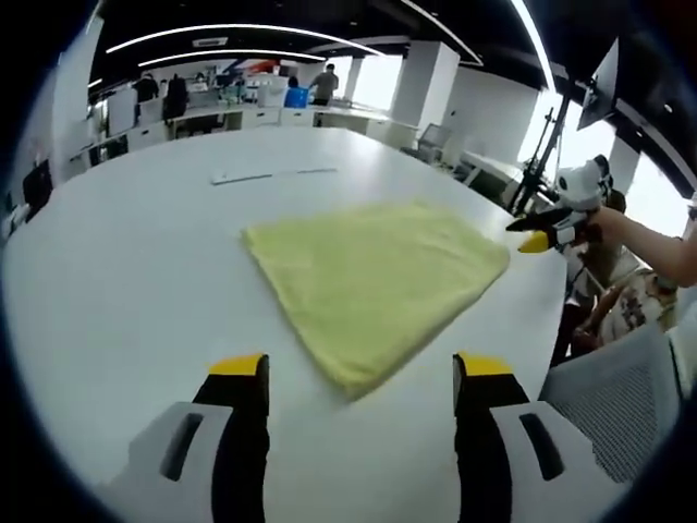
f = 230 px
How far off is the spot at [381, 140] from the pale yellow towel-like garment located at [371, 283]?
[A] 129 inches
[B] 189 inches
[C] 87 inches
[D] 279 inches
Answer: A
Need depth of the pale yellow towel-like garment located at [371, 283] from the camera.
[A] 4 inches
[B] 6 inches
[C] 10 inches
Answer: C
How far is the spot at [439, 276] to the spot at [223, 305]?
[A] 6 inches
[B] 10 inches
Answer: B
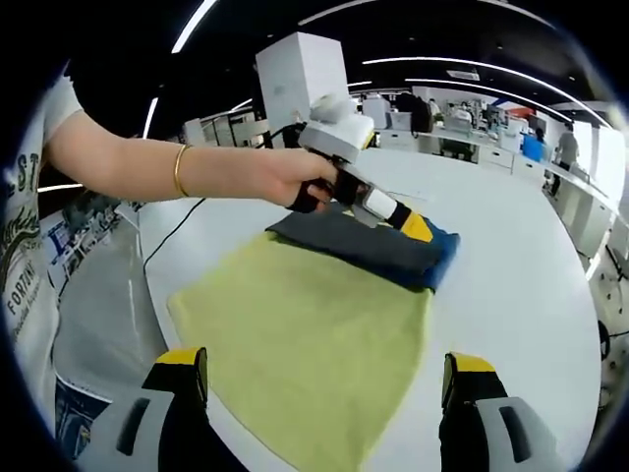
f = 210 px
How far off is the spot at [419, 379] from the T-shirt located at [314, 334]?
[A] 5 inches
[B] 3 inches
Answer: A
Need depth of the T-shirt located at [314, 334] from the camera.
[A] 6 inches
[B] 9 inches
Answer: B
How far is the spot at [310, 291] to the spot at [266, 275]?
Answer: 3 inches.
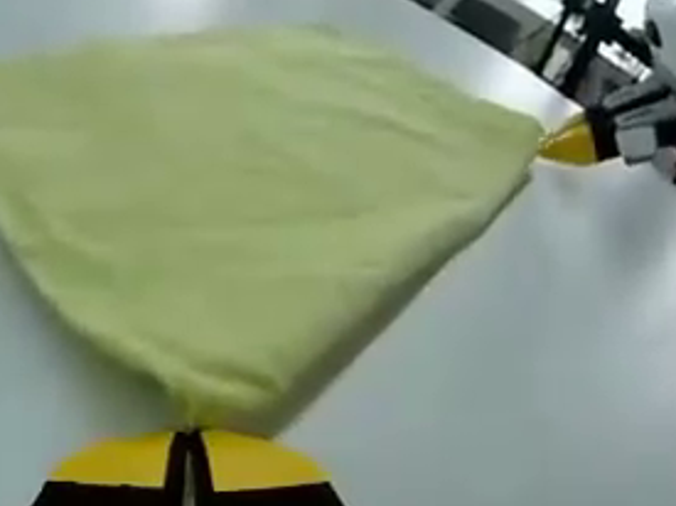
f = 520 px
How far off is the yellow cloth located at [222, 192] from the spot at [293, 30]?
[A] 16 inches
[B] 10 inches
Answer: B
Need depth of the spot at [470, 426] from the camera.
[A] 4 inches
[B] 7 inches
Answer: B
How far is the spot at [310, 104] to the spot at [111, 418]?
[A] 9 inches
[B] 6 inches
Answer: A
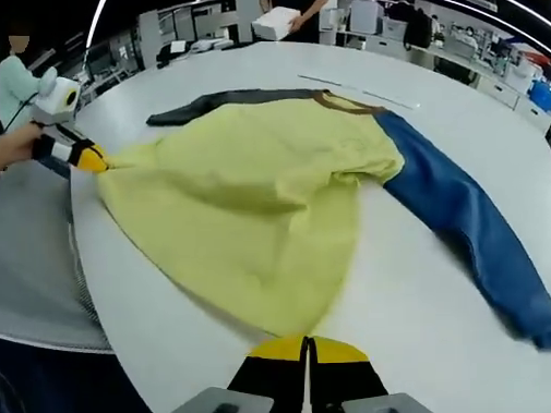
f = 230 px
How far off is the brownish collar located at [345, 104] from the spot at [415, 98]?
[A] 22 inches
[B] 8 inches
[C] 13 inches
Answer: B
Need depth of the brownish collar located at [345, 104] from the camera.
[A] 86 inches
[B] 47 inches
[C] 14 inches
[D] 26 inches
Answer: C
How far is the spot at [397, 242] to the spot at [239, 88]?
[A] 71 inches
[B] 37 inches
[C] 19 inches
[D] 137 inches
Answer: C
